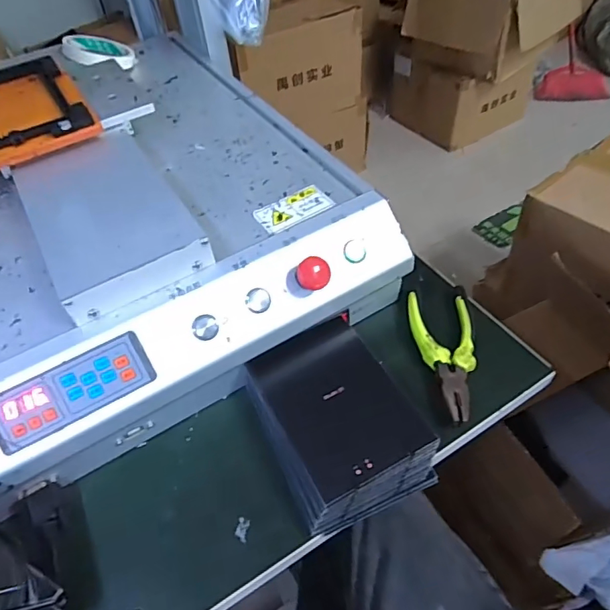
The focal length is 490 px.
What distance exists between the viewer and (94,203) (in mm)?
444

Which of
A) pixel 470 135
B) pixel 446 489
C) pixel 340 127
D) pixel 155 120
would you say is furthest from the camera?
pixel 470 135

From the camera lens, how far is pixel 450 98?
188.1cm

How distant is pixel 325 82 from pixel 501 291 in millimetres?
913

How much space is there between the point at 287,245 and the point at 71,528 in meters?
0.289

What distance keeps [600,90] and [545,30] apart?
0.671m

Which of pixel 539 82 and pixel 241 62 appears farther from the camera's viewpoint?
pixel 539 82

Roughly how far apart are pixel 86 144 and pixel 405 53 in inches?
70.46

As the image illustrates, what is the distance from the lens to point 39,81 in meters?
0.558

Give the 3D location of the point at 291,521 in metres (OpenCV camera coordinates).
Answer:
(-0.010, 0.170, 0.383)

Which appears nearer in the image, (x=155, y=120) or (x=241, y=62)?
(x=155, y=120)

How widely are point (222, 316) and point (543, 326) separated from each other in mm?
685

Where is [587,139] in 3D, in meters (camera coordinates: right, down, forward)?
(1.035, -0.605, 1.783)

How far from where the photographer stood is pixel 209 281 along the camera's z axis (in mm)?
405

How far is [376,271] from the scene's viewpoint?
0.450 metres

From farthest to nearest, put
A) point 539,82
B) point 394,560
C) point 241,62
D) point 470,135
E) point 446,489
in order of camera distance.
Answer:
point 539,82 > point 470,135 > point 241,62 > point 446,489 > point 394,560

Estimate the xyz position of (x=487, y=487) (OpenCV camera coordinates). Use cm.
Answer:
(27.3, 27.3, 72.9)

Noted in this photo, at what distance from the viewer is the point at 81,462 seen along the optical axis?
0.417 metres

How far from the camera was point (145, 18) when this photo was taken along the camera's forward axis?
2.482ft

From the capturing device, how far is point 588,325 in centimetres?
77.9

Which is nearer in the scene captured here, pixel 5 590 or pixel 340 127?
pixel 5 590

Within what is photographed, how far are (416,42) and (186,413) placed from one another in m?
1.899

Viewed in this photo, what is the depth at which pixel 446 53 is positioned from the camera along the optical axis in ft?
5.921
